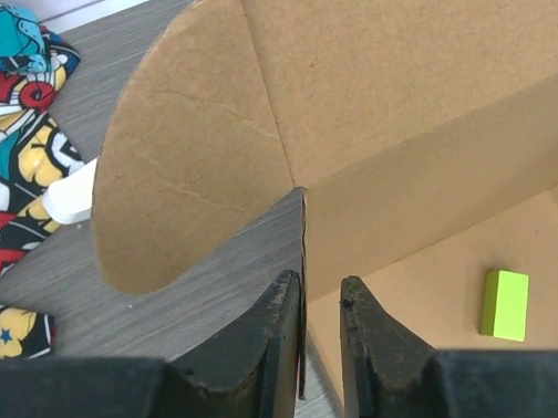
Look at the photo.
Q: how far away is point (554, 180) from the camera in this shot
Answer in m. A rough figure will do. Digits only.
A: 0.35
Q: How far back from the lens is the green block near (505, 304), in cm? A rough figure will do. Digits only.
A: 34
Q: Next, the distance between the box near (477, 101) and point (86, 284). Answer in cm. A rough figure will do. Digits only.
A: 32
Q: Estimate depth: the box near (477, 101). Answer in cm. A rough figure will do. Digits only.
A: 14
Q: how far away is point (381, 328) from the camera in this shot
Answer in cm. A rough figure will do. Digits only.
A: 9
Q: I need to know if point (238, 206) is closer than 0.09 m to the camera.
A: No
